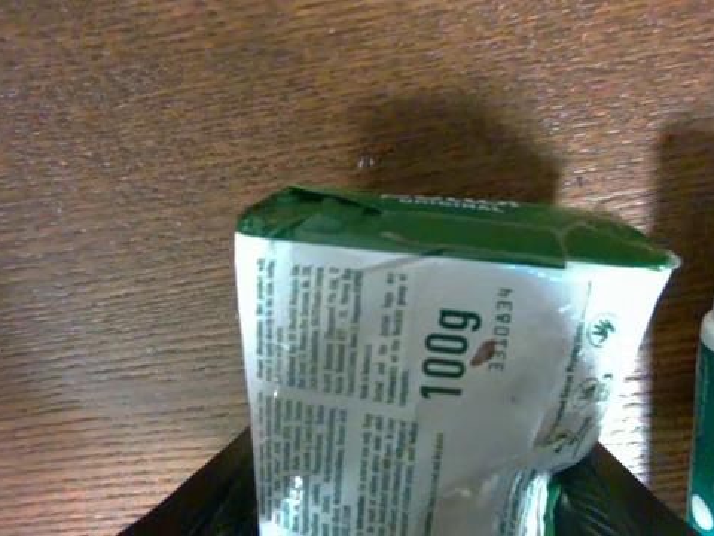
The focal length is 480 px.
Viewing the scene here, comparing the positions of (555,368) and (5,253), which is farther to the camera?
(5,253)

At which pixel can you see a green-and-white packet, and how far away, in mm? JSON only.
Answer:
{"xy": [426, 358], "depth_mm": 59}

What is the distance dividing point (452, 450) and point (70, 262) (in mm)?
82

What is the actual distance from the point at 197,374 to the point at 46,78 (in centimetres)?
6.2

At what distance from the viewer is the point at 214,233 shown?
9.4 cm

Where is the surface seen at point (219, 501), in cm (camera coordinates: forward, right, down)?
(6.8, -1.9, 3.2)

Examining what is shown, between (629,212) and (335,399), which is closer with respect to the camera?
(335,399)

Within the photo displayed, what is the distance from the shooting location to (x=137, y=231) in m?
0.096

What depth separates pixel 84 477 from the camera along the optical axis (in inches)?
4.37

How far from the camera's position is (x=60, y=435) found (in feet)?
0.357

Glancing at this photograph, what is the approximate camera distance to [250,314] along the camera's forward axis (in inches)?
2.36

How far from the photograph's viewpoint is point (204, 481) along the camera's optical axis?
70 millimetres

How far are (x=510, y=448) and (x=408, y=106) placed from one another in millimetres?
58

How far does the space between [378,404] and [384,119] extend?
0.050m

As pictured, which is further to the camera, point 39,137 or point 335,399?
point 39,137

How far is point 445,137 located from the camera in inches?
3.35

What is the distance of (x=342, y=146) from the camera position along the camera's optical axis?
0.087 meters

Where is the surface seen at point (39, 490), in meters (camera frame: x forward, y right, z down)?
(0.113, -0.071, 0.050)
